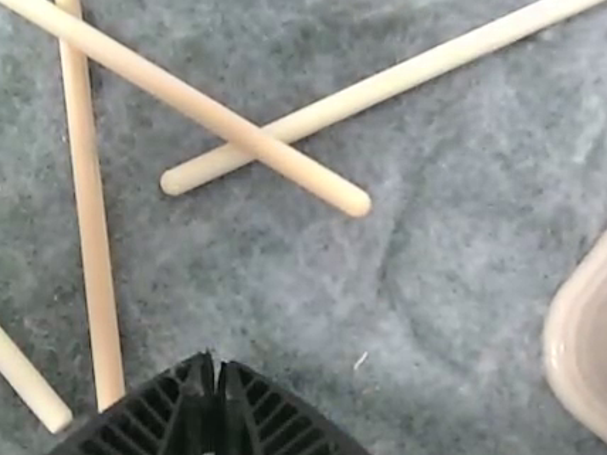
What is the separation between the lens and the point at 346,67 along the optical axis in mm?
148

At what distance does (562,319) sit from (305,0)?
8.9 cm

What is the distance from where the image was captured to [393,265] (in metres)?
0.139

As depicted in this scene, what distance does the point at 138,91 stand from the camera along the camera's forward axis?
0.146 meters

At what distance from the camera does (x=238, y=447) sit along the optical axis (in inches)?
4.29

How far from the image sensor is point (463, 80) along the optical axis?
0.147 meters

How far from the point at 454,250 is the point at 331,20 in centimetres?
5.9

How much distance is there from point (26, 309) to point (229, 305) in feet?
0.145

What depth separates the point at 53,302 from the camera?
13.5 centimetres

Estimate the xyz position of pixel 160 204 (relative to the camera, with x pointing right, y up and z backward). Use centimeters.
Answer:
(-3.2, 0.5, -14.1)

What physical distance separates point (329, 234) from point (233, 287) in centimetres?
2.4

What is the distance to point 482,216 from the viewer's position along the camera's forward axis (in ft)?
0.464

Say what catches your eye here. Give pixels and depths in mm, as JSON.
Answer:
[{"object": "single chopstick", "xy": [87, 173], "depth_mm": 139}]

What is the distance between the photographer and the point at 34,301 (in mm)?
135

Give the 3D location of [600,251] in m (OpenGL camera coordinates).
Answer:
(0.061, -0.005, -0.139)
